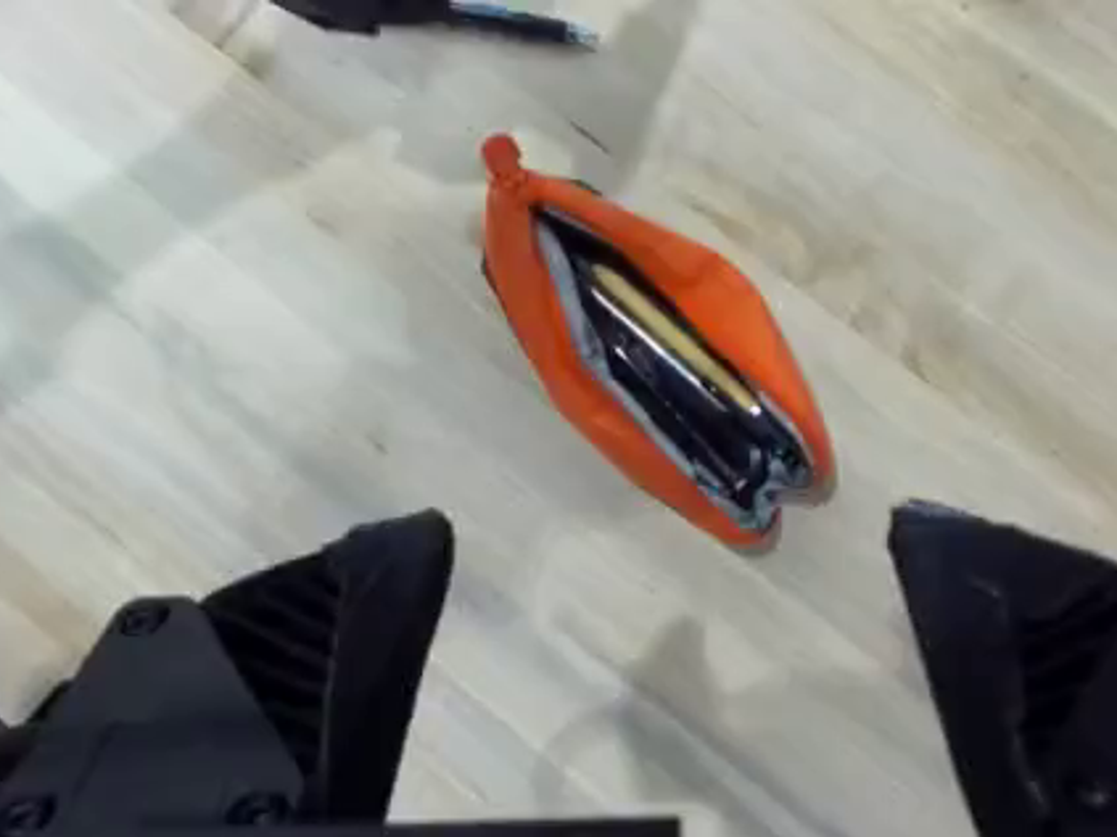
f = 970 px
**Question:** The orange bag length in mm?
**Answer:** about 214 mm

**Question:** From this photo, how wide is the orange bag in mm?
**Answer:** about 114 mm

